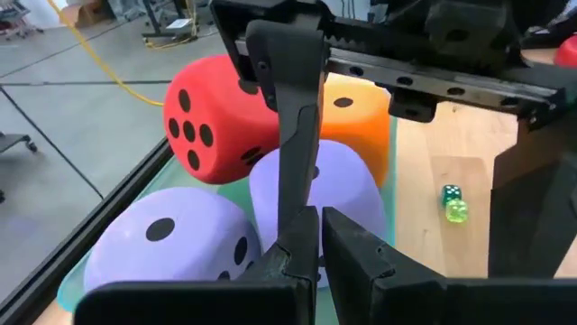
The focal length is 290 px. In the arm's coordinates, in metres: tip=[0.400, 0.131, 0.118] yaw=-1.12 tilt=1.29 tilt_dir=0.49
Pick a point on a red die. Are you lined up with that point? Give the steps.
Red die: pixel (209, 117)
Spot straight below the gripper: (317, 216)
Gap right in the picture ≈ -0.068 m
Gap up in the picture ≈ 0.106 m
Picture right, in the arm's axes = (cos(yaw), sin(yaw)) = (cos(-1.12), sin(-1.12)) = (0.436, -0.900)
Picture up, in the arm's axes = (-sin(yaw), cos(yaw)) = (0.900, 0.436)
Move = gap right · picture right + gap up · picture up = -0.068 · (0.436, -0.900) + 0.106 · (0.900, 0.436) = (0.066, 0.107) m
New position = tip + move = (0.400, 0.131) + (0.066, 0.107) = (0.466, 0.238) m
Distance to move = √(0.066² + 0.107²) = 0.126 m
Lined up (within 0.02 m)? 0.126 ≥ 0.02, so no
